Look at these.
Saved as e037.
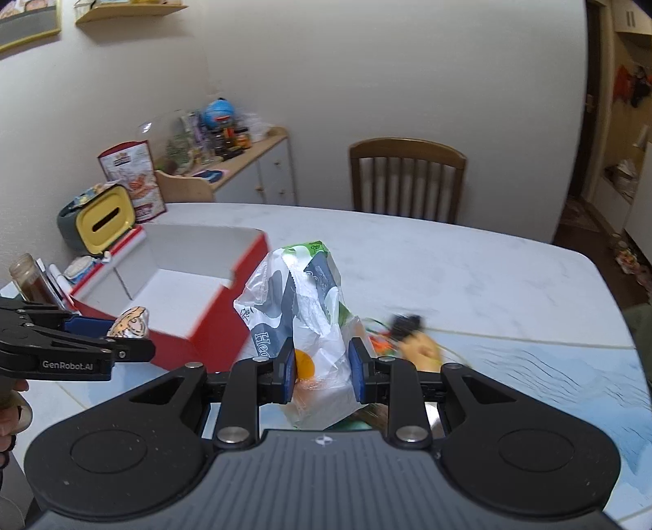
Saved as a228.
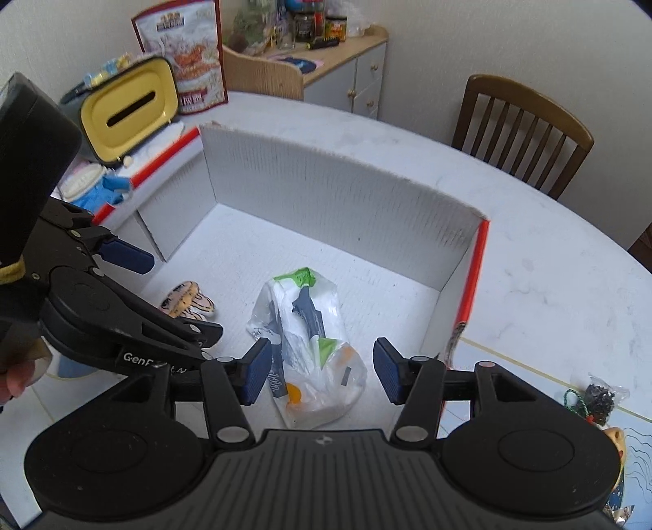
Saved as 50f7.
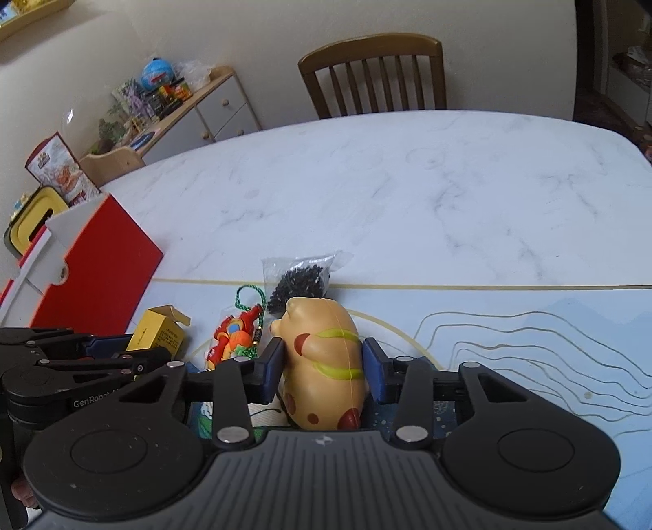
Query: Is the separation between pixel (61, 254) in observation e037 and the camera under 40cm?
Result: nope
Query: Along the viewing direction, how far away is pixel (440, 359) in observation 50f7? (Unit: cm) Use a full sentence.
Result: Judging by eye, pixel (440, 359) in observation 50f7 is 18.2cm from the camera.
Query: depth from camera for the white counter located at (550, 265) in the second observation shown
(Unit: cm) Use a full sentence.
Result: Relative to the camera, the white counter located at (550, 265) in the second observation shown sits at a depth of 31.0cm.
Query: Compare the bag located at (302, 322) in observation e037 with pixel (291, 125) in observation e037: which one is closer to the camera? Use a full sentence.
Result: In the comparison between the bag located at (302, 322) in observation e037 and pixel (291, 125) in observation e037, the closer to the camera is the bag located at (302, 322) in observation e037.
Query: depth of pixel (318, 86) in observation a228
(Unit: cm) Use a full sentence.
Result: Pixel (318, 86) in observation a228 appears at a camera distance of 55.0cm.
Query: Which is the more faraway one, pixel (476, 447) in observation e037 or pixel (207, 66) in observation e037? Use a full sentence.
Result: Looking at pixel (476, 447) in observation e037 and pixel (207, 66) in observation e037, the one further back is pixel (207, 66) in observation e037.
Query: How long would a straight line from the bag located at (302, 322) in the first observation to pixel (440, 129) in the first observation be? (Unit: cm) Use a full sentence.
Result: The straight-line distance between the bag located at (302, 322) in the first observation and pixel (440, 129) in the first observation is 118.2cm.
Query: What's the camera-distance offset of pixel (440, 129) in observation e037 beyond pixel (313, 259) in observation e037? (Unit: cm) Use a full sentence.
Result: Depth-wise, pixel (440, 129) in observation e037 exceeds pixel (313, 259) in observation e037 by 88.2cm.
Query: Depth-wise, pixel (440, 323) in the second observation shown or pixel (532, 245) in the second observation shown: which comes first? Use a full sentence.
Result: Comparing how far pixel (440, 323) in the second observation shown and pixel (532, 245) in the second observation shown are from the camera, the nearer is pixel (440, 323) in the second observation shown.
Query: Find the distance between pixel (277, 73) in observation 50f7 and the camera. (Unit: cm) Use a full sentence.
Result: The distance from the camera to pixel (277, 73) in observation 50f7 is 94.2cm.
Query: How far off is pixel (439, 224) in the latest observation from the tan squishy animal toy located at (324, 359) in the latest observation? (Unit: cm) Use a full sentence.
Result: The Euclidean distance from the tan squishy animal toy located at (324, 359) in the latest observation to pixel (439, 224) in the latest observation measures 17.6cm.
